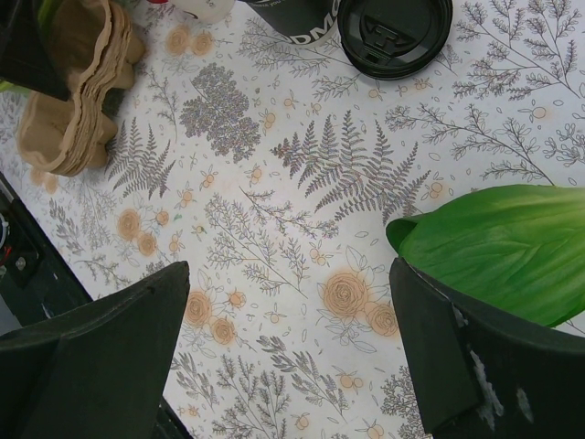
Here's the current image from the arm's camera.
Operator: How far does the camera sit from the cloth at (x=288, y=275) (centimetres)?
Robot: around 35.6 cm
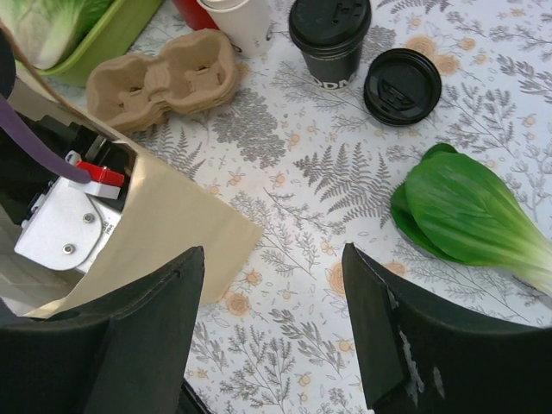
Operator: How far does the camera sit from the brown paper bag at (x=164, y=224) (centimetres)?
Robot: around 23.1 cm
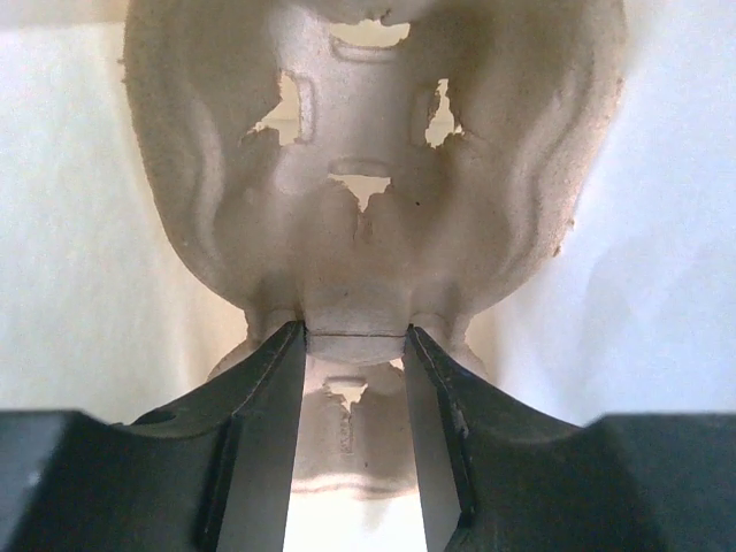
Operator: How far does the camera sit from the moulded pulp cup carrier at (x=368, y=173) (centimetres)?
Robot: around 13.7 cm
